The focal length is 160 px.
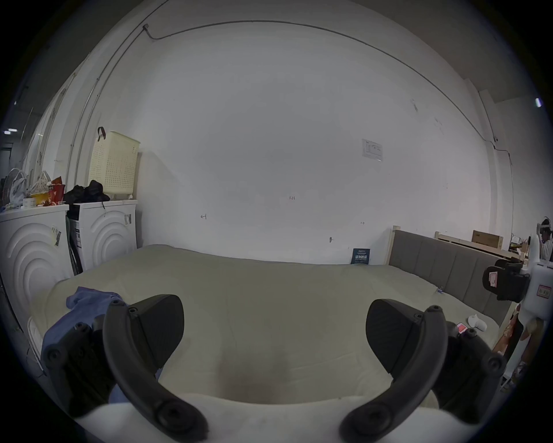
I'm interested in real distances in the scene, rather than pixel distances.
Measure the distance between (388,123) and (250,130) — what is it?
4.250 ft

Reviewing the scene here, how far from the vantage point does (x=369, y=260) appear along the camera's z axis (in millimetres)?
1259

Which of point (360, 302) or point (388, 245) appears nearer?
point (360, 302)

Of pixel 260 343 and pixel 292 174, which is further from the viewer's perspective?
pixel 292 174

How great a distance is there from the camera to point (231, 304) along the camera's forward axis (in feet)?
1.841

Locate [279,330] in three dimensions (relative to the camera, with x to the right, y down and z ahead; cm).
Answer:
(0.9, 34.5, 44.7)

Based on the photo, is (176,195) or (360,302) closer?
(360,302)

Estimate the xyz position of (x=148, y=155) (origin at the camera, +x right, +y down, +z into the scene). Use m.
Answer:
(-1.101, -0.578, 1.043)

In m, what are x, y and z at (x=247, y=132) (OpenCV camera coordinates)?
(-0.219, -0.663, 1.083)

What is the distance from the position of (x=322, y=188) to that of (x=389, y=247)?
2.633ft

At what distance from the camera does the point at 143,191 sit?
1077 millimetres

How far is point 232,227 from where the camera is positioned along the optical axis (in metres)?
1.160

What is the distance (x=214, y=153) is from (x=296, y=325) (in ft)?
3.863

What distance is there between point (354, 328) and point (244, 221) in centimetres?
94.4

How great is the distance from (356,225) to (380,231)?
264mm

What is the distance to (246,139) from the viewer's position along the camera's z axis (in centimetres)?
109.0

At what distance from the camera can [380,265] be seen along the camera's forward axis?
1166 mm

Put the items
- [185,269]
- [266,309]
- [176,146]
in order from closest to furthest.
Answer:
[266,309], [185,269], [176,146]

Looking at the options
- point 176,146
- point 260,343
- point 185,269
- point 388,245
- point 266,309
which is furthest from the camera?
point 388,245

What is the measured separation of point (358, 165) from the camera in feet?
3.830

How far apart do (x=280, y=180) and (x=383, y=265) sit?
1.092 m

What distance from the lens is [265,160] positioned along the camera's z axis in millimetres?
1119

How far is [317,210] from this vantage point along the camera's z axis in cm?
118.6
